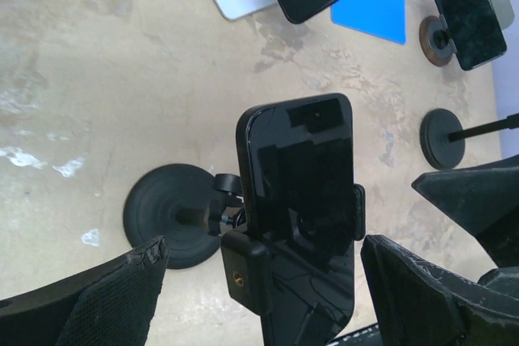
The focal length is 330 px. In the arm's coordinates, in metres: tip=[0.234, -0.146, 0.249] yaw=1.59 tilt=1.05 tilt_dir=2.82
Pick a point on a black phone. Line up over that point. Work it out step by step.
Black phone: at (294, 133)
Where the gripper would land: (271, 241)
Error right in the picture ≈ 0.004 m
Error up in the picture ≈ 0.048 m
Picture right, in the arm's axes = (cos(yaw), sin(yaw)) = (cos(1.59), sin(1.59)) = (-0.019, 1.000)
Picture up, in the arm's axes = (-sin(yaw), cos(yaw)) = (-1.000, -0.019)
Move = error right × picture right + error up × picture up = 0.004 × (-0.019, 1.000) + 0.048 × (-1.000, -0.019) = (-0.048, 0.003) m
New position = tip + move = (0.234, -0.146) + (-0.048, 0.003) = (0.186, -0.143) m
Distance to move = √((-0.048)² + 0.003²) = 0.048 m
Lined up before moving (within 0.02 m)? 0.048 ≥ 0.02, so no
